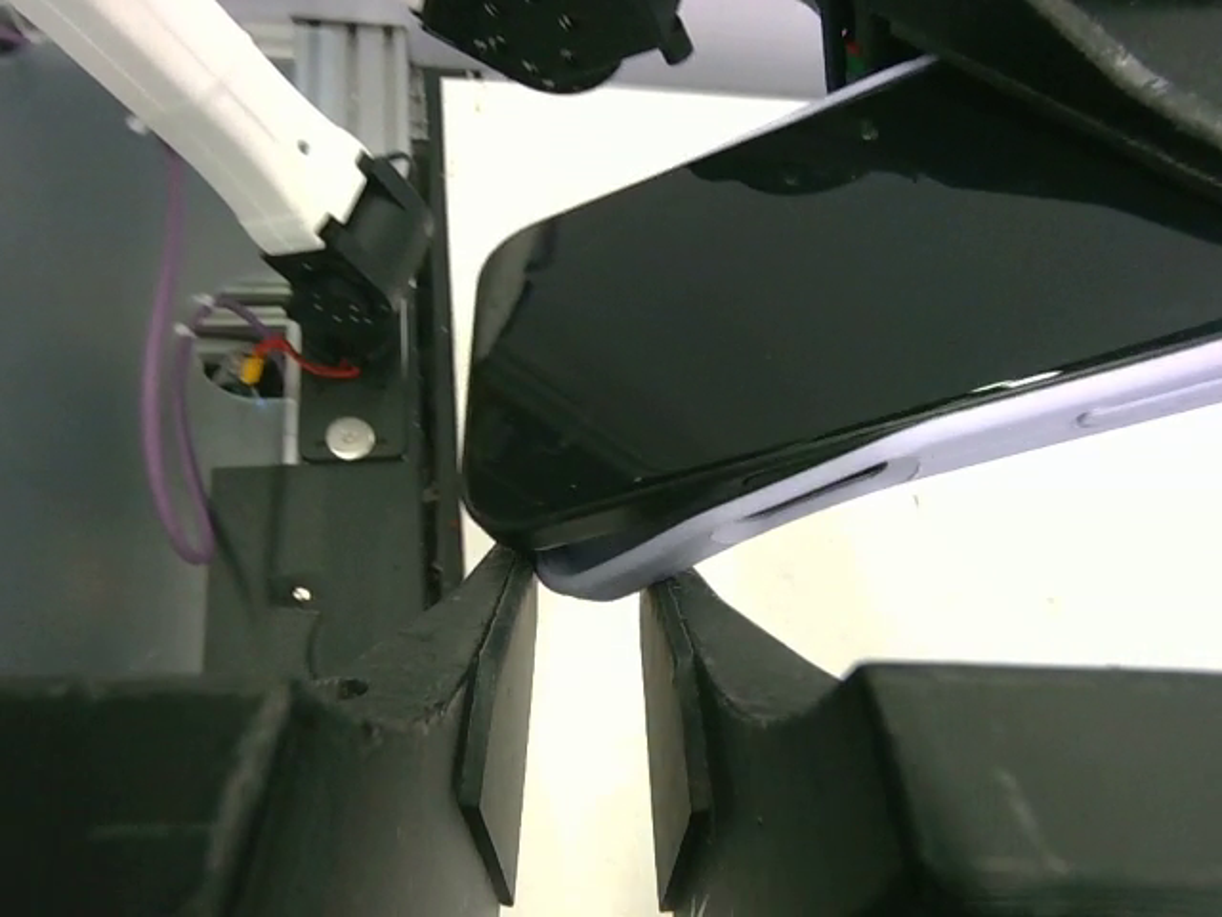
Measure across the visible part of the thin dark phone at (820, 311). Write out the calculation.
Physical span ≈ 10.0 cm
Edges: (467, 427), (1189, 191)
Span in the image = √((1189 − 467)² + (427 − 191)²) = 760 px
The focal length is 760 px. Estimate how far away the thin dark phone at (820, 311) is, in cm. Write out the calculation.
Distance = focal length × physical span ÷ span in the image = 760 × 10.0 ÷ 760 = 10.0 cm
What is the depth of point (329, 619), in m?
0.469
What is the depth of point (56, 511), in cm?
46.1
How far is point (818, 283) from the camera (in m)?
0.103
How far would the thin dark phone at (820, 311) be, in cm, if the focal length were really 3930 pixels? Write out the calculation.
Distance = focal length × physical span ÷ span in the image = 3930 × 10.0 ÷ 760 = 51.7 cm
